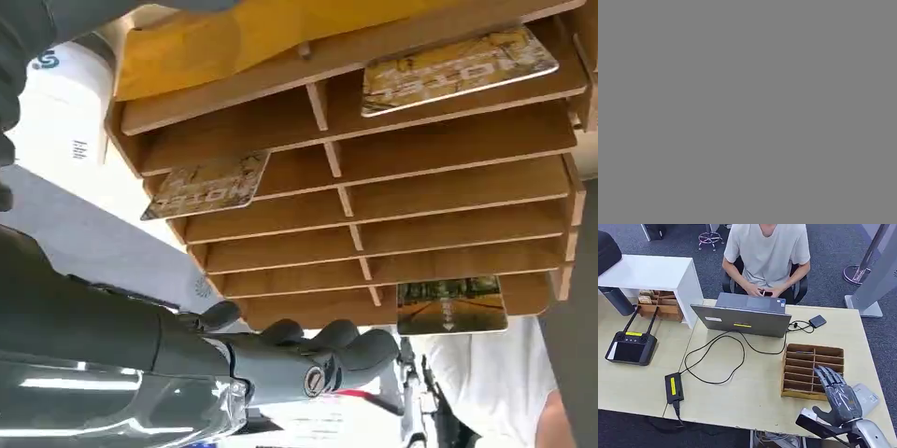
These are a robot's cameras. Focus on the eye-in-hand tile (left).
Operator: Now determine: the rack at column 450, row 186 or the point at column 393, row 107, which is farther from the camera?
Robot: rack at column 450, row 186
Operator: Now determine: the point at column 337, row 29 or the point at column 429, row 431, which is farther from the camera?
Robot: point at column 429, row 431
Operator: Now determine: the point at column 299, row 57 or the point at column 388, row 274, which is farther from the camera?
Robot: point at column 388, row 274
